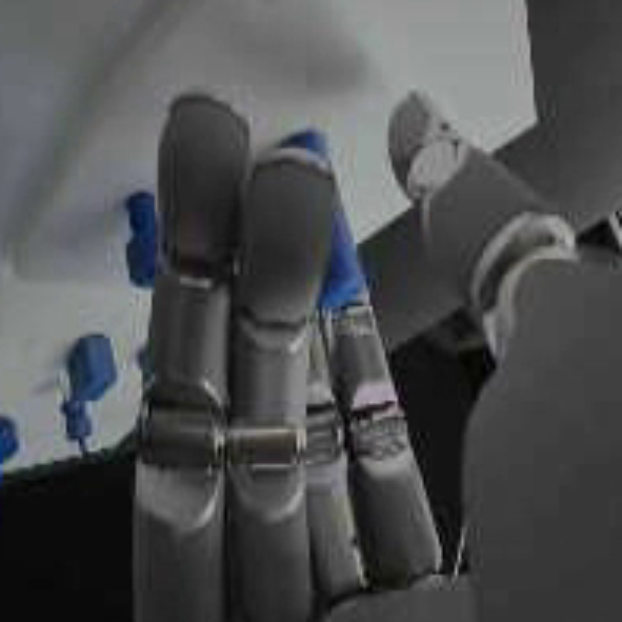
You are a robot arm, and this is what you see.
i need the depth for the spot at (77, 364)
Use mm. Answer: The spot at (77, 364) sits about 180 millimeters away.
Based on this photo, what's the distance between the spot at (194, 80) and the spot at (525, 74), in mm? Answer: 136 millimeters or so.
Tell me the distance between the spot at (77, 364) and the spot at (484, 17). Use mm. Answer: 195 millimeters
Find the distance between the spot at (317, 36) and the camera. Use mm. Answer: Somewhere near 109 millimeters.
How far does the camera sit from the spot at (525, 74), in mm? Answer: 156 millimeters from the camera.
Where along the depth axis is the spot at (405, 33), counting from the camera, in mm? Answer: Roughly 118 millimeters.
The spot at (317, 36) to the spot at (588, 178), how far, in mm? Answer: Looks like 317 millimeters.
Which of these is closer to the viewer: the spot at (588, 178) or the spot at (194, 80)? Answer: the spot at (194, 80)
